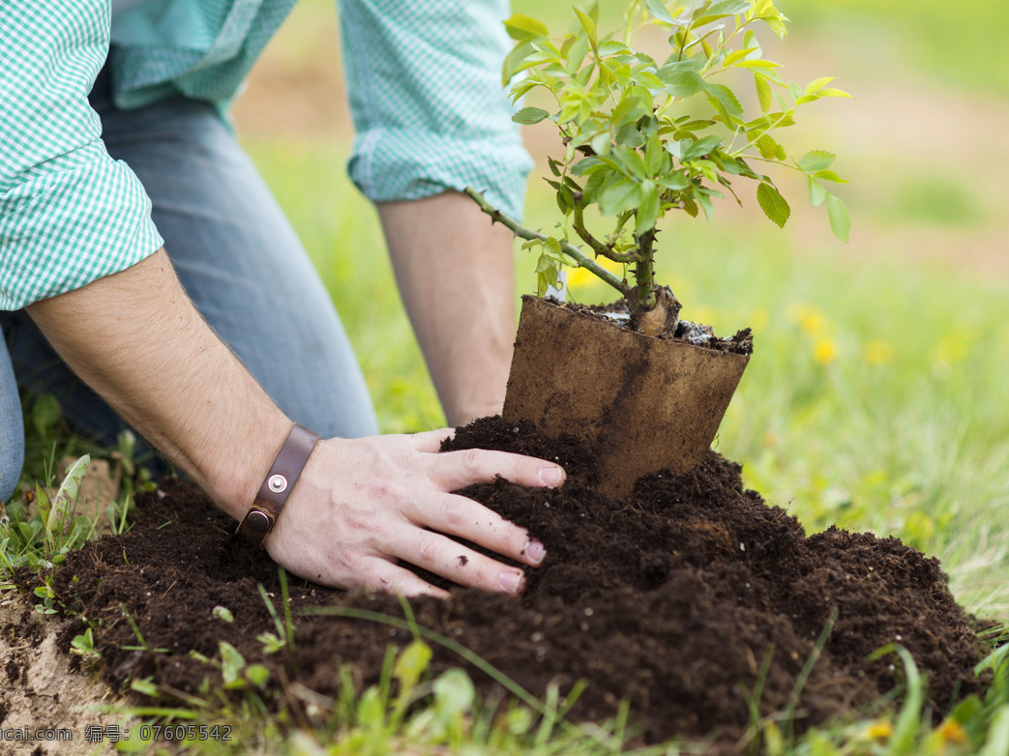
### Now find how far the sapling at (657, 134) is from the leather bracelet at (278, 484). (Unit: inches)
12.5

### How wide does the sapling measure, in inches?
8.8

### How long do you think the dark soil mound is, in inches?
20.5

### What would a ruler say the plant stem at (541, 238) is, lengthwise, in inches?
4.6

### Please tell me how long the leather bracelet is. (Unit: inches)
3.2

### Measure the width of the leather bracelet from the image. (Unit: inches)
0.7

